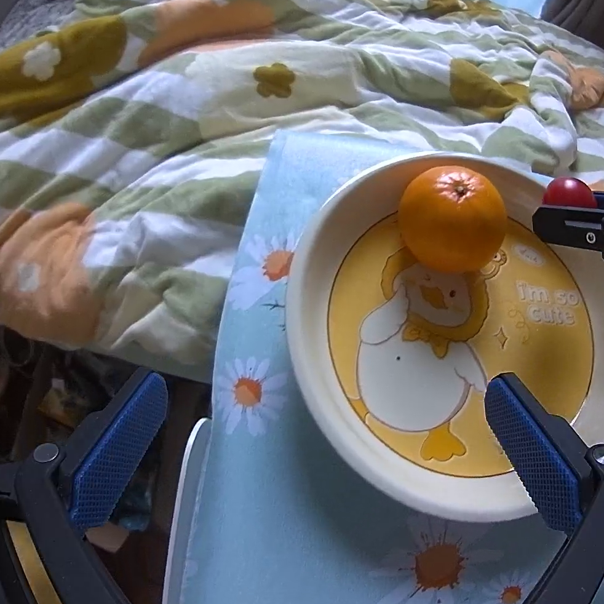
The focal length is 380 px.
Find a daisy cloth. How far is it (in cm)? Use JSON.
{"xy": [315, 580], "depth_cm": 13.0}
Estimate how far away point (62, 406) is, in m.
0.553
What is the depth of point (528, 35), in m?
0.757
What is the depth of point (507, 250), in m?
0.217
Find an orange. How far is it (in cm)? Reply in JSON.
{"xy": [451, 211], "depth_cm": 17.2}
